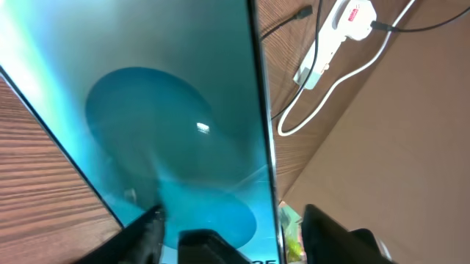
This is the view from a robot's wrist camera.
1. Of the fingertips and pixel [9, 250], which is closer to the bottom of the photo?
pixel [9, 250]
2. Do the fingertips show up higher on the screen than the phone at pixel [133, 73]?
no
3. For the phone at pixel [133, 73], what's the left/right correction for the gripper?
left: 2.9 cm
